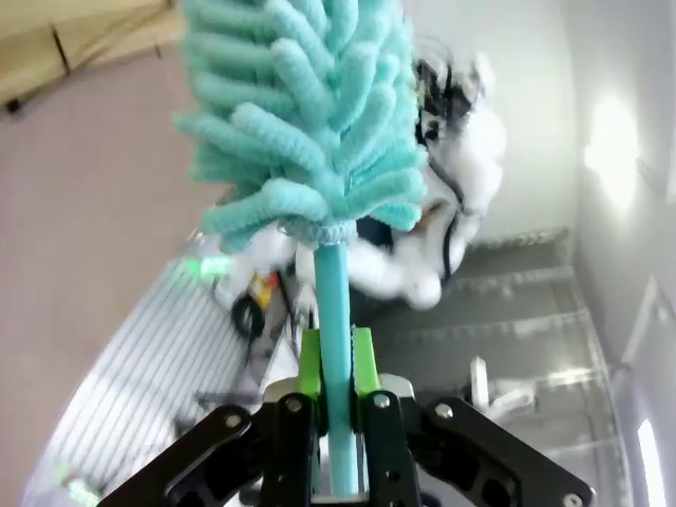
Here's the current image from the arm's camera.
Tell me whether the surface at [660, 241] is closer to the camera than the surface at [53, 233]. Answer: No
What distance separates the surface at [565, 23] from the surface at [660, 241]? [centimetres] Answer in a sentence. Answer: My estimate is 195.6 centimeters.
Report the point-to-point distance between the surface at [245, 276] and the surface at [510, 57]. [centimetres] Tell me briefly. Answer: Best guess: 304.4 centimeters.
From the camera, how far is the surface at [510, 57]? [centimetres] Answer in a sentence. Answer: The camera is 278.5 centimeters from the surface at [510, 57].
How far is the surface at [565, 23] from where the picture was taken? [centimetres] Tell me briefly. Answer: Approximately 236.9 centimeters.
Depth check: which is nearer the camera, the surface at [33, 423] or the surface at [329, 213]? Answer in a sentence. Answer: That's the surface at [329, 213].
